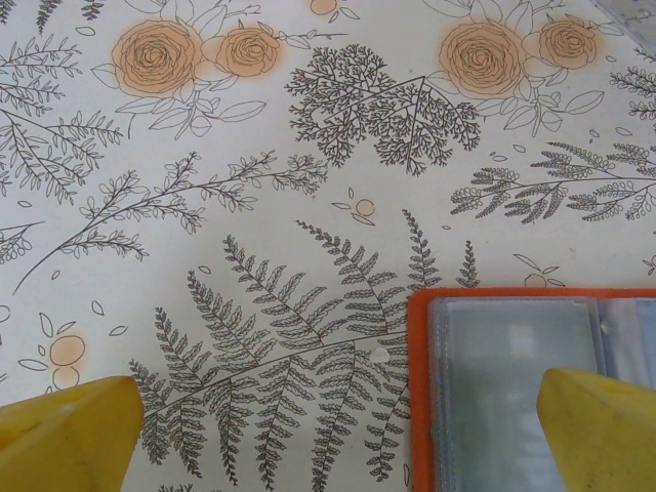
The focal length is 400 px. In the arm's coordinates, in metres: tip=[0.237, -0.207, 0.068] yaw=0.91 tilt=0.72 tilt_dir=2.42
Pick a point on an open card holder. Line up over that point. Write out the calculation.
Open card holder: at (513, 378)
Where the gripper would land: (330, 379)
Offset right in the image ≈ 0.063 m
Offset up in the image ≈ 0.000 m
Image right, in the arm's axes = (cos(yaw), sin(yaw)) = (cos(0.91), sin(0.91)) = (0.614, 0.790)
Image up, in the arm's axes = (-sin(yaw), cos(yaw)) = (-0.790, 0.614)
Move = offset right × image right + offset up × image up = 0.063 × (0.614, 0.790) + 0.000 × (-0.790, 0.614) = (0.039, 0.050) m
Goal = tip + move = (0.237, -0.207) + (0.039, 0.050) = (0.276, -0.157) m
Distance to move = √(0.039² + 0.050²) = 0.063 m
Lined up already (within 0.02 m)? 0.063 ≥ 0.02, so no
